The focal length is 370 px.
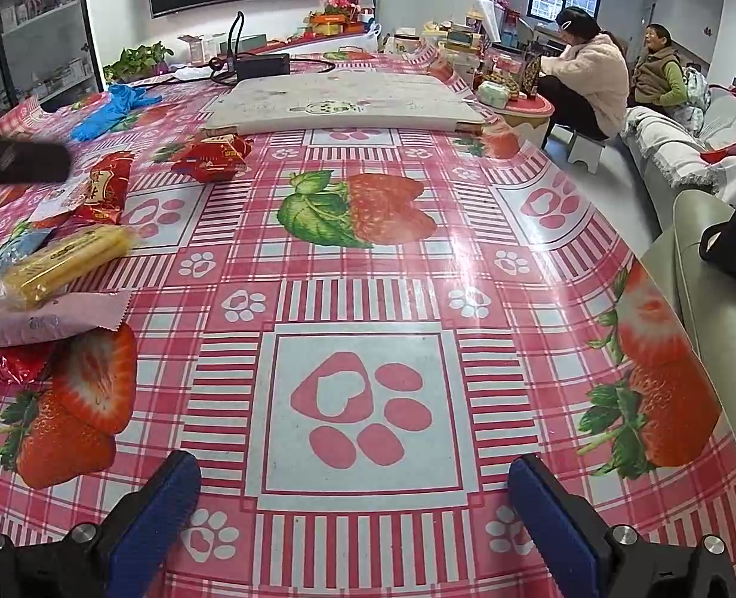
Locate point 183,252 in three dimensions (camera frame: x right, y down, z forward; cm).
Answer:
(-9.5, -2.7, 17.4)

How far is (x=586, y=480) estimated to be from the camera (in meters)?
0.100

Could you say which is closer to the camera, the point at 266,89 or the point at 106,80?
the point at 266,89

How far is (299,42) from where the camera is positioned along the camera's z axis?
232.1cm

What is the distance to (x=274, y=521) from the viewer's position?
0.093 metres

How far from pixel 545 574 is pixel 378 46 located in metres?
3.837

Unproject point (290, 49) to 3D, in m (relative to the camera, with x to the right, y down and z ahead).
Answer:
(-0.542, -1.912, 2.278)

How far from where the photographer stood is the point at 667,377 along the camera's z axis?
0.107m

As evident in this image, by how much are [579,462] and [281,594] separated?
0.107 meters

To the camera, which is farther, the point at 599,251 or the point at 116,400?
the point at 599,251

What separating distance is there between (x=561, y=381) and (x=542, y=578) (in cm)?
7.5

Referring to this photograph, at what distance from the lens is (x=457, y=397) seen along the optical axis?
0.409ft

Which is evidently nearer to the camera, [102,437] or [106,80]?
[102,437]

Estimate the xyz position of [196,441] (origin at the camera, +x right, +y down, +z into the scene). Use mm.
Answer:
(-58, 47, 109)

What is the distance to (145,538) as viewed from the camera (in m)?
0.062

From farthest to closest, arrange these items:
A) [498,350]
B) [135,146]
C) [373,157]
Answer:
[135,146] > [373,157] > [498,350]

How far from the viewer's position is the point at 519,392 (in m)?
0.126

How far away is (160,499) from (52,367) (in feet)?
0.349

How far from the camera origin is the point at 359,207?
20.0 cm

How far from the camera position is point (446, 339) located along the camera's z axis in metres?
0.142

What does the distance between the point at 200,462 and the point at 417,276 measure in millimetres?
118

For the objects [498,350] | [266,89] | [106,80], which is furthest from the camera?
[106,80]

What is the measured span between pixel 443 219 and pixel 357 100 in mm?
191
